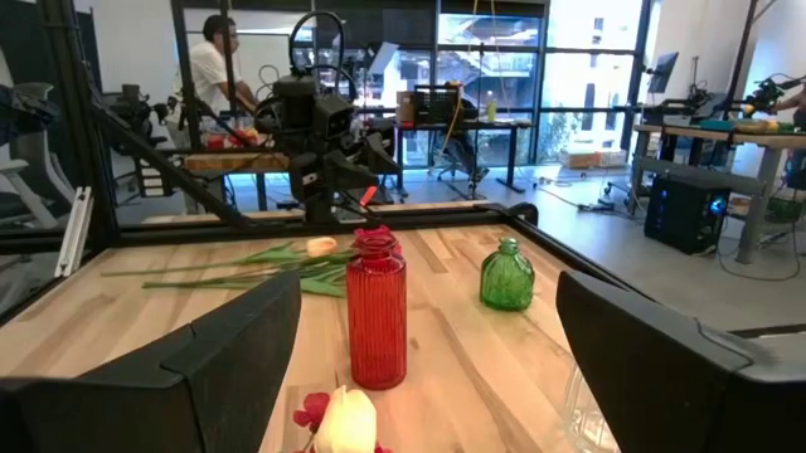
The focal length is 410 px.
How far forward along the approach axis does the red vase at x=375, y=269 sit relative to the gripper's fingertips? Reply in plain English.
The red vase at x=375, y=269 lies ahead of the gripper tips, along the gripper axis, by 20.7 centimetres.
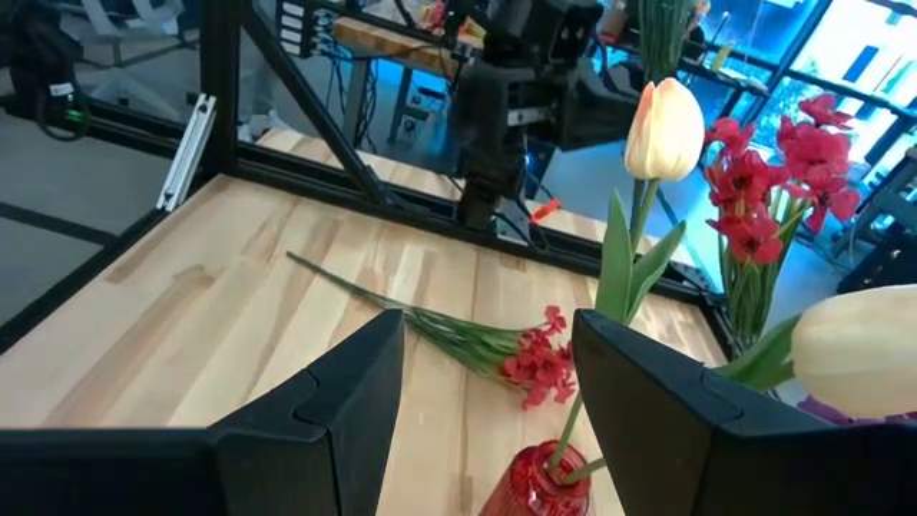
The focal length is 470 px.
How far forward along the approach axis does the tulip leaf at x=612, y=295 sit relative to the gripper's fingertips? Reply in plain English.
The tulip leaf at x=612, y=295 lies ahead of the gripper tips, along the gripper axis, by 11.8 centimetres.
